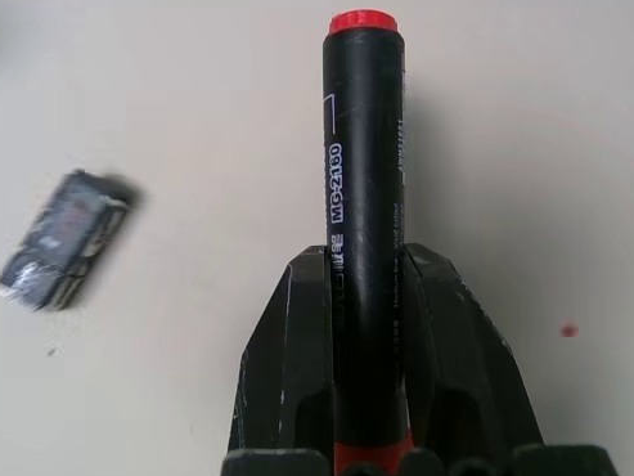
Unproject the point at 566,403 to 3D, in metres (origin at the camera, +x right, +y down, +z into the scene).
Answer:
(0.078, 0.052, 0.157)

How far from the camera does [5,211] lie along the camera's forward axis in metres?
0.159

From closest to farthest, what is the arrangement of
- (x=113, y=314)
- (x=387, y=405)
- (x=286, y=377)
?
(x=286, y=377) < (x=387, y=405) < (x=113, y=314)

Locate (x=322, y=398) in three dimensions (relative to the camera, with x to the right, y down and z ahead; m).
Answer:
(0.001, 0.026, 0.083)

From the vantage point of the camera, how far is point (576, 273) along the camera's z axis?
16.1cm

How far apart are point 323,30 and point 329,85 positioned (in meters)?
0.064

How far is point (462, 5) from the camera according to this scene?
0.556 ft

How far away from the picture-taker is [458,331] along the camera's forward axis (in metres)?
0.090

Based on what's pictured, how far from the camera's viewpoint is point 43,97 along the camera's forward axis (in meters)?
0.162

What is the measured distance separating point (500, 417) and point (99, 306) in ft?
0.409

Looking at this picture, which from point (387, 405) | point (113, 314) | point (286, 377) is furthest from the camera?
point (113, 314)

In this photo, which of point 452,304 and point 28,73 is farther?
point 28,73

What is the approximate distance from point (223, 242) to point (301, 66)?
2.49 inches

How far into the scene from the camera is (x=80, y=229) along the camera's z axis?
15.1 cm

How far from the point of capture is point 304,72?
0.166 metres

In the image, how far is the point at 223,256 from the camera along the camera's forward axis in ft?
0.522

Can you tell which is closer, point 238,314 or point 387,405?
point 387,405

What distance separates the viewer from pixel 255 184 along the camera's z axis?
16.2cm

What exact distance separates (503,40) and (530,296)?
0.086 meters

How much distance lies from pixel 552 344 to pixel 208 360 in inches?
4.23

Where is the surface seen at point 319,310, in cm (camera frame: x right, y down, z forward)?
(0.0, 1.4, 9.8)

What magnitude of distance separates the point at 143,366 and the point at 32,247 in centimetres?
4.8

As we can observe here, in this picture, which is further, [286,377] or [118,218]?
[118,218]
